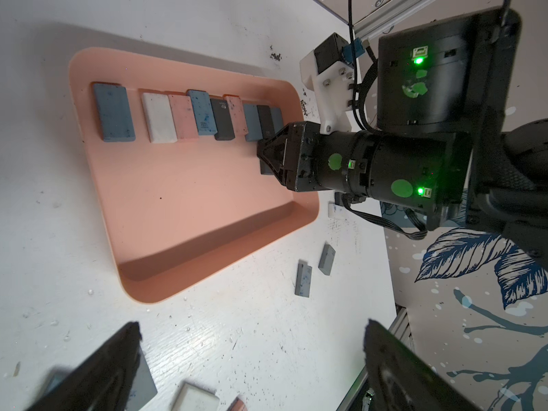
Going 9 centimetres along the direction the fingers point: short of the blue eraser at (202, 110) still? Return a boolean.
true
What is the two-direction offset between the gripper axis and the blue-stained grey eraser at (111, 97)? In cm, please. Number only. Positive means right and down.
[-12.0, -7.3]
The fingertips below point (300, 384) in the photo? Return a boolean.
false
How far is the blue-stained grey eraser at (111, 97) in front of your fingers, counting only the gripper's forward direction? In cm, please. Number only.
15.3
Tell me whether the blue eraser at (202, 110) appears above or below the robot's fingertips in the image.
above
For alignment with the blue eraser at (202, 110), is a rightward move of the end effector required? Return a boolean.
false
